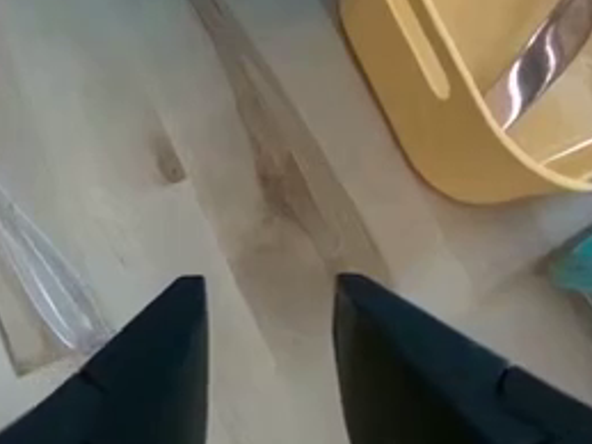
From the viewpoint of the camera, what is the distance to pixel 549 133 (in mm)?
336

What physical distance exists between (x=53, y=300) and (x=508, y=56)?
223mm

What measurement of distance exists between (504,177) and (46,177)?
0.543ft

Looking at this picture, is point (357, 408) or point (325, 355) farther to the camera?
point (325, 355)

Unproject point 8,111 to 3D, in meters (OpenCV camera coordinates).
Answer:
(-0.112, -0.043, 0.277)

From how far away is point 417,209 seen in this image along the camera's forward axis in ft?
1.030

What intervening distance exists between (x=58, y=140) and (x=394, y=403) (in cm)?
22.6

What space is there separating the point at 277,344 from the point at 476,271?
90 millimetres

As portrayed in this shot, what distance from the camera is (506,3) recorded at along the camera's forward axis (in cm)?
34.7

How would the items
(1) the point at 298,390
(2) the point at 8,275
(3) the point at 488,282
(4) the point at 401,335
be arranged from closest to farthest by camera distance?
(4) the point at 401,335 → (2) the point at 8,275 → (1) the point at 298,390 → (3) the point at 488,282

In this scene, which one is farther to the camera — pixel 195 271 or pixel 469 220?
pixel 469 220

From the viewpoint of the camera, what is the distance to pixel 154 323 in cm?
8.6

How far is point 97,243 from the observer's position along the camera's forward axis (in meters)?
0.275

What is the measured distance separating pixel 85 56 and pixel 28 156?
0.158ft

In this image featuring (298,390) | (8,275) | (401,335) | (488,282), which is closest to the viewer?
(401,335)

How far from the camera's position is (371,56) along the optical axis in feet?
0.994

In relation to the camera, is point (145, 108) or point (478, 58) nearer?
point (145, 108)

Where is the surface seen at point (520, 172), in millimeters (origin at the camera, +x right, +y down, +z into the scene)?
(71, -16, 248)

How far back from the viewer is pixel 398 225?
0.310m

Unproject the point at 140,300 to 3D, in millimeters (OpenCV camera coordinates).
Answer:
(-58, 29, 274)

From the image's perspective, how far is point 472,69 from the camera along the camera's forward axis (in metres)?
0.334

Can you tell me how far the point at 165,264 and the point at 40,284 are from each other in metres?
0.047

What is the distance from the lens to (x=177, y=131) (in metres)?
0.294
